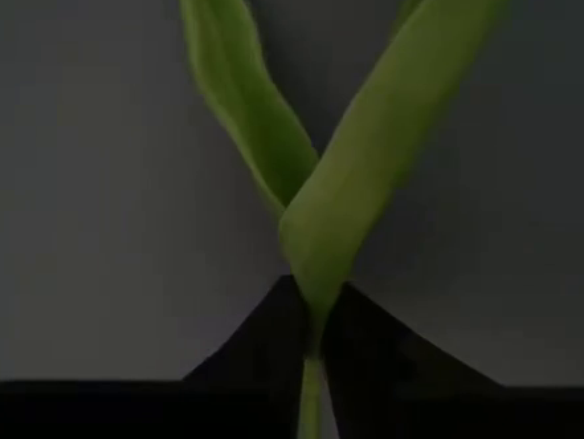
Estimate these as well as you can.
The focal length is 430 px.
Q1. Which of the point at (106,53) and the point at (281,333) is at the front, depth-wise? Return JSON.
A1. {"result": "point at (281,333)"}

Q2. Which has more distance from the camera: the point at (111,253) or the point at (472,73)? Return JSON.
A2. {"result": "point at (111,253)"}

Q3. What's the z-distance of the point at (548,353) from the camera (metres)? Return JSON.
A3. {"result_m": 0.108}

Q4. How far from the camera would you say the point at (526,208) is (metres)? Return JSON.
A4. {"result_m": 0.100}

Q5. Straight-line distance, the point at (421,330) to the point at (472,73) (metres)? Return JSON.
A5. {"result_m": 0.063}

